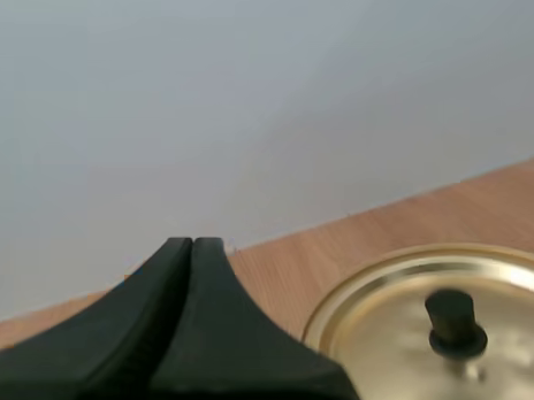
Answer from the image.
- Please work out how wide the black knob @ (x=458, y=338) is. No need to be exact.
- 22 millimetres.
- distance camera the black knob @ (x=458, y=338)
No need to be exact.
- 214 millimetres.
